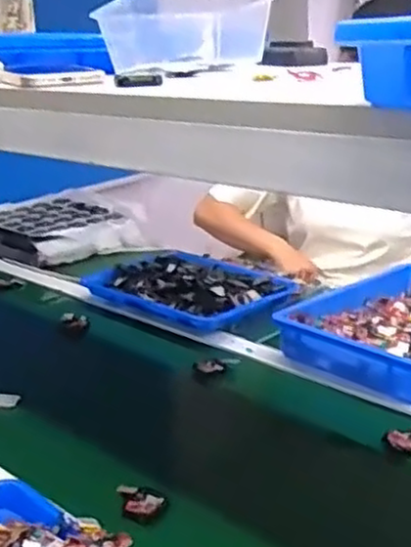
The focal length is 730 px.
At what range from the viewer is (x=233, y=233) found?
4.829 feet

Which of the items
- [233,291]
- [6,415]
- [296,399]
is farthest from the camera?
[233,291]

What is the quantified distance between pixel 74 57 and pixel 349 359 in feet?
1.665

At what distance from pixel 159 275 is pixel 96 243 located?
0.866 feet

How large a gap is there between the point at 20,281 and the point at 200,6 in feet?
2.652

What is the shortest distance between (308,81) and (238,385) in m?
0.551

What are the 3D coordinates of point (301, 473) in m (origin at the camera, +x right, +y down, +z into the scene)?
(0.145, 0.301, 1.101)

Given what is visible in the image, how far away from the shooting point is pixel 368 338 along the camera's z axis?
3.296 feet

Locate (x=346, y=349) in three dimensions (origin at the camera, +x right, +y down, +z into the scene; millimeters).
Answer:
(185, 99, 955)

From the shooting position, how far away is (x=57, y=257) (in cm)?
140.4

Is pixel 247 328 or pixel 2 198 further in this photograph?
pixel 2 198

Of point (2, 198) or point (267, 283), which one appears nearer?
point (267, 283)

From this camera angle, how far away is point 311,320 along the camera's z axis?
3.352ft

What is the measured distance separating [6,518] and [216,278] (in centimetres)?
59.3

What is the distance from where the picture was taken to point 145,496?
733 millimetres

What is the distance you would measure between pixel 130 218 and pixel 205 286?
17.27 inches

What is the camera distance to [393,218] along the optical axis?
1499mm

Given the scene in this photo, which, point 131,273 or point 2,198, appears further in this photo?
point 2,198

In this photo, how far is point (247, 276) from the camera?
4.059ft

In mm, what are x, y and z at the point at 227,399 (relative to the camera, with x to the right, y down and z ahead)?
(31, 176, 1023)

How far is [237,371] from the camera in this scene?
101.6 cm

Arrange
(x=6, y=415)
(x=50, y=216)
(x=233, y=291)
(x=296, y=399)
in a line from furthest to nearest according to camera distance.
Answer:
(x=50, y=216), (x=233, y=291), (x=296, y=399), (x=6, y=415)

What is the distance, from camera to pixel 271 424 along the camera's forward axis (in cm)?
105.7
